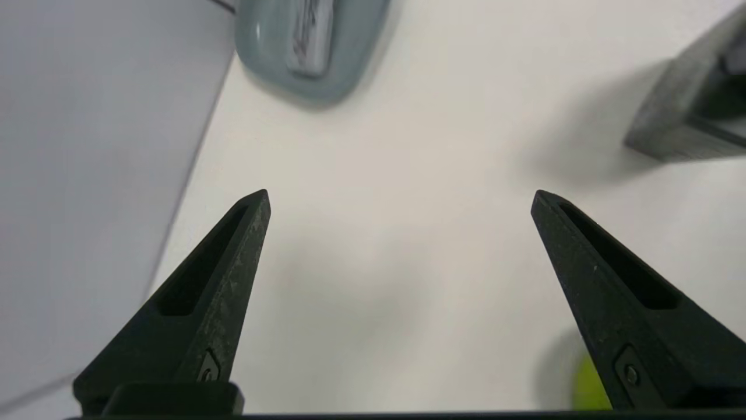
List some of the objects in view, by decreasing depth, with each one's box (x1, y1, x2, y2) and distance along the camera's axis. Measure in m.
- gray tray: [235, 0, 390, 104], 0.341 m
- green ball: [572, 354, 612, 411], 0.249 m
- gray box: [625, 6, 746, 161], 0.156 m

